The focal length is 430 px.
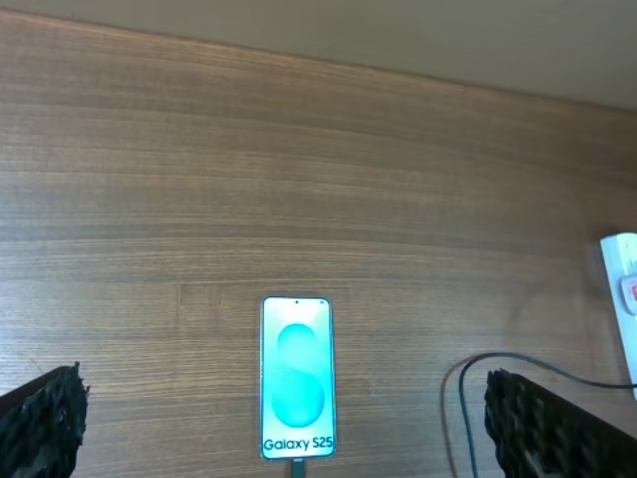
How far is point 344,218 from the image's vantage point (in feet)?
1.57

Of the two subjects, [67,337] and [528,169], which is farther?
[528,169]

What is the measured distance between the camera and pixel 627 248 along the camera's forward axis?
0.56m

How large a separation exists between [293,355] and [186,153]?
0.23 metres

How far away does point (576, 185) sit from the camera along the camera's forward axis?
0.61 metres

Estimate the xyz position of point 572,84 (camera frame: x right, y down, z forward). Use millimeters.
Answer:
(356, -217, 620)

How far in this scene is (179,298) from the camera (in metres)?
0.40

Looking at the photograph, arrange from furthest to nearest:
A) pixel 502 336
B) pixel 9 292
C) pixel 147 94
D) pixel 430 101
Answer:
pixel 430 101
pixel 502 336
pixel 147 94
pixel 9 292

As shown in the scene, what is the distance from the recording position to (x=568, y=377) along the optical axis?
50.9 centimetres

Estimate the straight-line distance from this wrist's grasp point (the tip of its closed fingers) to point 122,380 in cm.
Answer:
32.8

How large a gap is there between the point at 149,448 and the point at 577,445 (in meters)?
0.37

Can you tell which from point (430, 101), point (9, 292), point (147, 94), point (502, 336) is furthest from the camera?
point (430, 101)

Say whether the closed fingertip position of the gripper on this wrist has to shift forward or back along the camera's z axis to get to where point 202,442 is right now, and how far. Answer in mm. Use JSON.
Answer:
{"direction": "forward", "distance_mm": 275}

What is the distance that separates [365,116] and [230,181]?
7.55 inches

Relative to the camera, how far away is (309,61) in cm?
52.8

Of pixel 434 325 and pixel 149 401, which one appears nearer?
pixel 149 401

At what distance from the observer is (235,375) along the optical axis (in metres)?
0.40

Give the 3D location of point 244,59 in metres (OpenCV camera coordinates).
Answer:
(-0.087, -0.211, 0.501)

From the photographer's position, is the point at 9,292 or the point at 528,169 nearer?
the point at 9,292

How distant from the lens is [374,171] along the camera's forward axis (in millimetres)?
510

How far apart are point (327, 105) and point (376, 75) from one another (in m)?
0.09

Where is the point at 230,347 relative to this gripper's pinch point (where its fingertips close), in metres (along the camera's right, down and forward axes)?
(-0.077, 0.068, 0.306)

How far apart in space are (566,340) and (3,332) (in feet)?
1.93

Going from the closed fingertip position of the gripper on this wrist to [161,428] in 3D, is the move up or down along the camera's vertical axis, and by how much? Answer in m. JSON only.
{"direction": "down", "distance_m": 0.130}

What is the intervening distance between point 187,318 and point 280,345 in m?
0.09

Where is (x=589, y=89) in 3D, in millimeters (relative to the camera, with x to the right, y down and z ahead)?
(388, -214, 633)

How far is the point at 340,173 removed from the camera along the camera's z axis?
49.5 centimetres
